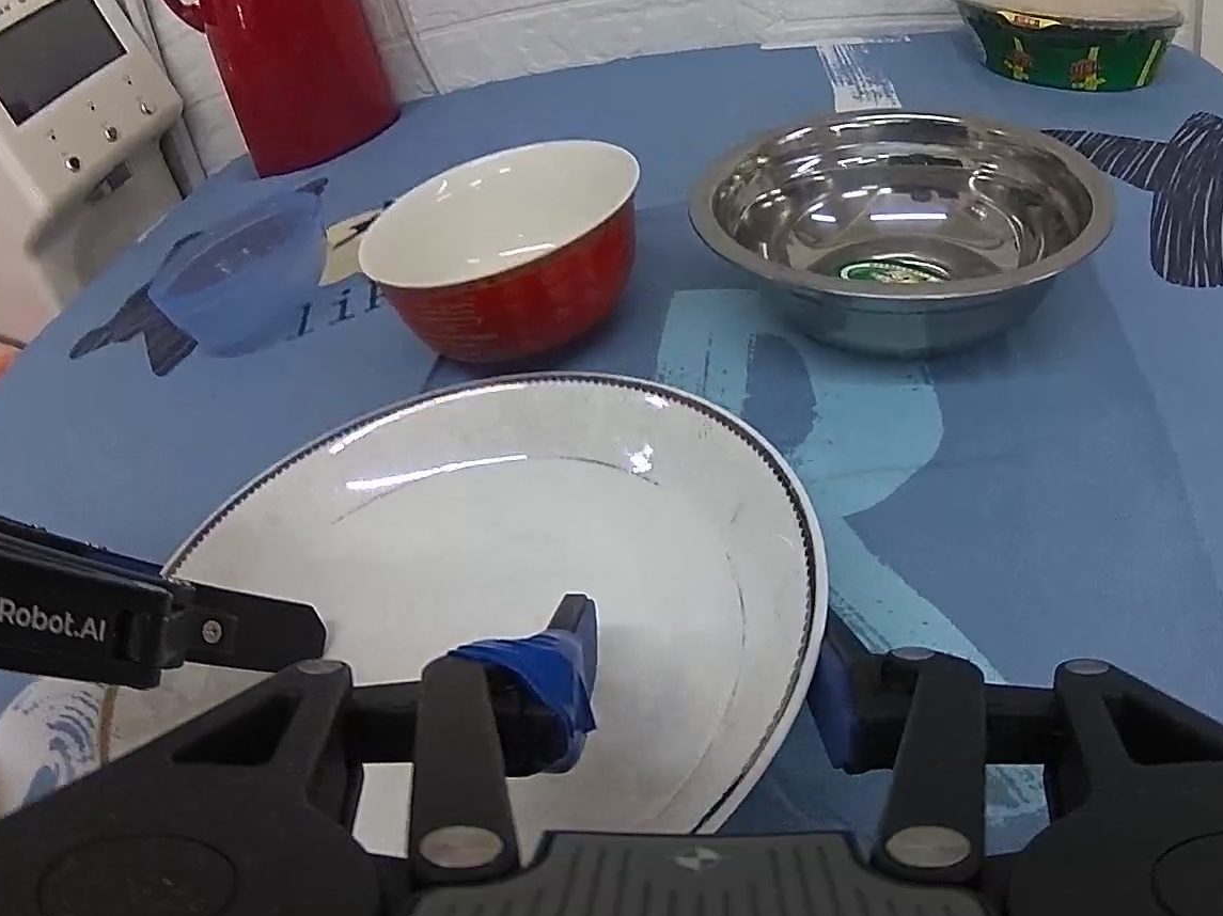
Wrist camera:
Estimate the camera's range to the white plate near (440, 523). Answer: I'd say 19.3 cm.
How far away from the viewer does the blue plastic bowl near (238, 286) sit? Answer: That's 31.0 cm.
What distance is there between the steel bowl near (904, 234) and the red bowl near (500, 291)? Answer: Roughly 15.0 cm in a straight line.
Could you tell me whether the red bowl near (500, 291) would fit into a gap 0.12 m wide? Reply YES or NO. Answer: YES.
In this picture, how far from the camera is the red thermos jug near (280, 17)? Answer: I'd estimate 49.7 cm.
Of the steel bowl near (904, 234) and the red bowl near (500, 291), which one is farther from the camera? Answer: The steel bowl is farther.
